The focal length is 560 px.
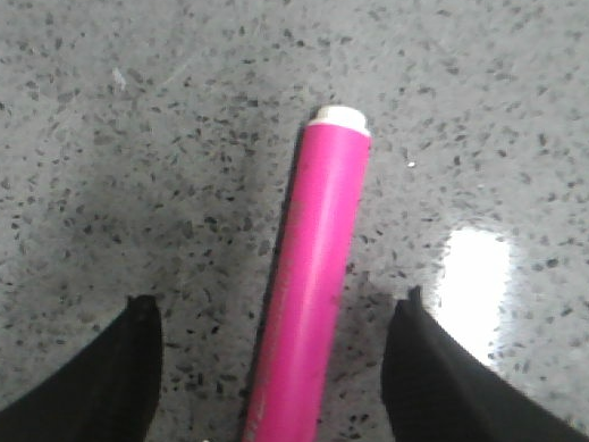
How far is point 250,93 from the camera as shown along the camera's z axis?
0.144 metres

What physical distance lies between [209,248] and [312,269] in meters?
0.031

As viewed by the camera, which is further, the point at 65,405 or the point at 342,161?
the point at 342,161

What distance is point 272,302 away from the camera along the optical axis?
12.9cm

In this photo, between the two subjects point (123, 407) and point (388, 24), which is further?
point (388, 24)

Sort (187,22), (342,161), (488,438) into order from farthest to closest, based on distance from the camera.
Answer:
(187,22) > (342,161) > (488,438)

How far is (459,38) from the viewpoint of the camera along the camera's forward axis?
0.468ft

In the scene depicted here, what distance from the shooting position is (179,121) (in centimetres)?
14.4

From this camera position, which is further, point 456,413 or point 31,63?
point 31,63

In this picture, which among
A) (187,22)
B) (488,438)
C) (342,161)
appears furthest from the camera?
(187,22)

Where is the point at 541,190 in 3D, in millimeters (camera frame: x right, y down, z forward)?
(60, -8, 139)

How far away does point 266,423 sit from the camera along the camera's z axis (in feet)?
0.400

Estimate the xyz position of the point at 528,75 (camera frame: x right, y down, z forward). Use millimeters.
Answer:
(59, -37, 141)

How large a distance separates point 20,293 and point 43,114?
4.7 cm

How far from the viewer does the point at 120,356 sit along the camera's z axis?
8.7 centimetres

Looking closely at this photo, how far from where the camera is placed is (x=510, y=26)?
142mm

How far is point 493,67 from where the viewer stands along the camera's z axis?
14.2 cm

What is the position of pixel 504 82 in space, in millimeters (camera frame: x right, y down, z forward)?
(53, -35, 141)

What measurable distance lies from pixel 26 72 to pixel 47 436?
112mm

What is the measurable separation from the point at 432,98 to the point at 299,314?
0.211ft

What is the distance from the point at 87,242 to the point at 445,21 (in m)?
0.108

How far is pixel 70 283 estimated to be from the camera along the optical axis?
0.142 m
